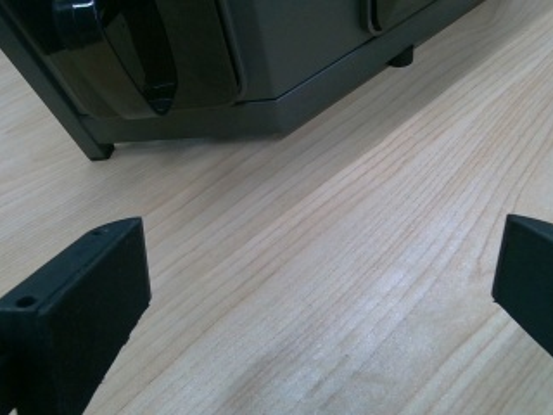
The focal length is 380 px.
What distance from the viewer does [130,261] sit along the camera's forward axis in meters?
0.08

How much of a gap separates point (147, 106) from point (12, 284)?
0.09 m

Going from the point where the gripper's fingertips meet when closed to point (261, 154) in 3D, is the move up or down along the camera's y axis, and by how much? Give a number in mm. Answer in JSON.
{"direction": "up", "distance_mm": 30}

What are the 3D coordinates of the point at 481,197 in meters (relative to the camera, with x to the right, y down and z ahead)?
(0.072, -0.003, 0.131)

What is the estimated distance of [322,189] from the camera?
0.15 meters

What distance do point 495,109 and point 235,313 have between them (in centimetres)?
13.9

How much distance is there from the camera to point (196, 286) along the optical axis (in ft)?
0.42

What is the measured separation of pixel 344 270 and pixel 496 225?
0.05 meters

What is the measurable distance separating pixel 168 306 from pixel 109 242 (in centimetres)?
5.5

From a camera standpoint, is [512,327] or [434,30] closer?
[512,327]

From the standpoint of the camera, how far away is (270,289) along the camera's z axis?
0.12 metres

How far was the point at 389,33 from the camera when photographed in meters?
0.17

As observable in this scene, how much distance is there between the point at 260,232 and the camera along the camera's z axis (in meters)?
0.14

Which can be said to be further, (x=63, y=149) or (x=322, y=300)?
(x=63, y=149)

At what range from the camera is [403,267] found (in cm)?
11.8

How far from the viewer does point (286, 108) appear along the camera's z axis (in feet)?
0.50

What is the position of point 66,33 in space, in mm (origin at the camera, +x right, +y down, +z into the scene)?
(-57, -47, 100)

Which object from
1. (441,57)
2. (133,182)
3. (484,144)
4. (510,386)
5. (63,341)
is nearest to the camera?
(63,341)

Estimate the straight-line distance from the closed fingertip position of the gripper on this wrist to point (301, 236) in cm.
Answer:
2.1

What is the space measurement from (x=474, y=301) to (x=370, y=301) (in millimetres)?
29

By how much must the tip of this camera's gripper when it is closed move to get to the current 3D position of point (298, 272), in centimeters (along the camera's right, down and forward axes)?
(-0.4, 1.5, 1.1)

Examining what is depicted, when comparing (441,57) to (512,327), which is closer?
(512,327)

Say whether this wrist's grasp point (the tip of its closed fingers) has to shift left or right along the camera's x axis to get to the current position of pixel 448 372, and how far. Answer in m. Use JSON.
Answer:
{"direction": "right", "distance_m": 0.033}

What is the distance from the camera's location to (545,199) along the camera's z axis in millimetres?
126

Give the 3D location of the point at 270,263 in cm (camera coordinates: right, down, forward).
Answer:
(-0.2, 1.9, 12.8)

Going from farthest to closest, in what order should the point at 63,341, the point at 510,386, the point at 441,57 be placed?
the point at 441,57, the point at 510,386, the point at 63,341

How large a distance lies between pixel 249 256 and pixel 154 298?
0.04 meters
